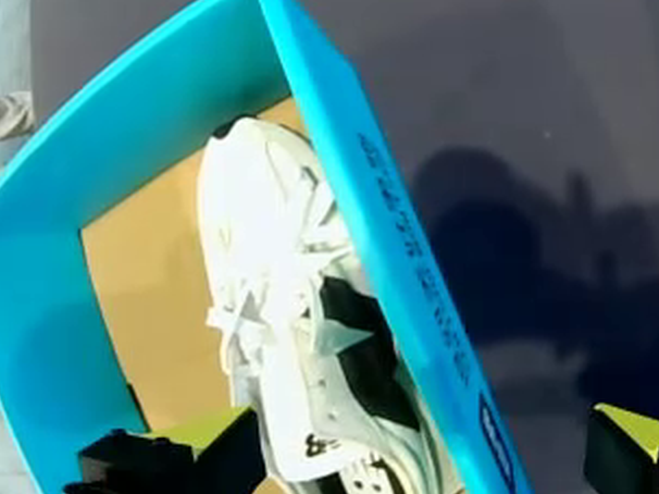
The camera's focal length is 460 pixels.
> delta depth the white shoe at (312, 362) vs pixel (299, 59)?
4.7 cm
> Measure pixel (444, 270) to the white shoe at (312, 362), straight line.
11.8 cm
> which one is more distant pixel (125, 94) or pixel (457, 323)
pixel (457, 323)
> please estimate depth for pixel (444, 270)
29.4 cm
> Of pixel (307, 449) and pixel (203, 405), which one is farther from the camera?
pixel (203, 405)
